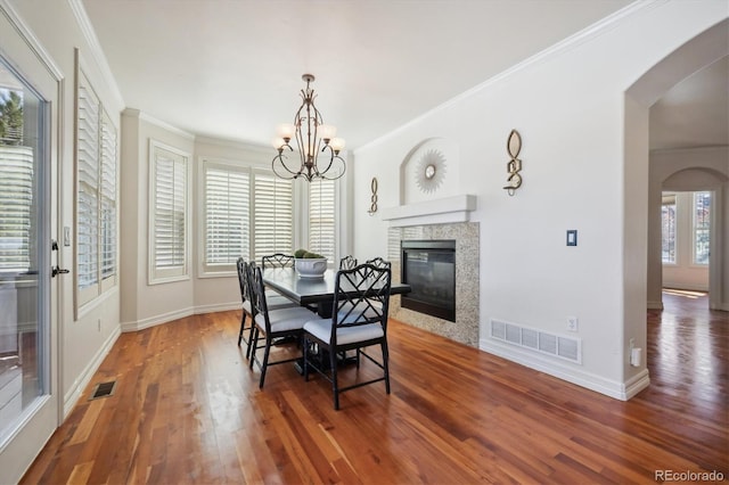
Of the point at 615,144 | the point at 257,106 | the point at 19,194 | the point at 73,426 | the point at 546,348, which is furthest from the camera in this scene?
the point at 257,106

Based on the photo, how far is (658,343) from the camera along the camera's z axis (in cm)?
370

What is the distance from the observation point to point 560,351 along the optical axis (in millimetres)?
2719

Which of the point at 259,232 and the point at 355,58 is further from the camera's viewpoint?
the point at 259,232

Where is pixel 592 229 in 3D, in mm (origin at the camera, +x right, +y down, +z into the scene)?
(1746, -100, 2523)

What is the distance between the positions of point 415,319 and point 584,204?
8.12 feet

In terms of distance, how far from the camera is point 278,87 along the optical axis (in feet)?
11.3

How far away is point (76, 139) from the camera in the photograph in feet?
8.00

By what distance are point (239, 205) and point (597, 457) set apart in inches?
205

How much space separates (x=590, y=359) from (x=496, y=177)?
178 cm

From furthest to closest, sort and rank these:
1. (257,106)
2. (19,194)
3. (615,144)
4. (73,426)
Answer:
(257,106) → (615,144) → (73,426) → (19,194)

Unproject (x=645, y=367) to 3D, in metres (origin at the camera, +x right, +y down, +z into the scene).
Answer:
(2.19, 0.97, 2.58)

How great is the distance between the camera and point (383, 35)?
2586mm

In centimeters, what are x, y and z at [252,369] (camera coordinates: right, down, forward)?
(-98, 111, 289)

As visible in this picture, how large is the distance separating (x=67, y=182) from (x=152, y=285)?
241cm

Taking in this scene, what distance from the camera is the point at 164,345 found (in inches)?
140

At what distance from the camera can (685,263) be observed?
25.9 feet

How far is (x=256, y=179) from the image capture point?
18.2 ft

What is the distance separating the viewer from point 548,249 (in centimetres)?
282

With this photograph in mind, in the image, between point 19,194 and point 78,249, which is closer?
point 19,194

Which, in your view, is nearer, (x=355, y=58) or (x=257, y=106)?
(x=355, y=58)

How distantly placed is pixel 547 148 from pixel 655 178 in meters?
4.58

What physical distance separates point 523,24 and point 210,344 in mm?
4120
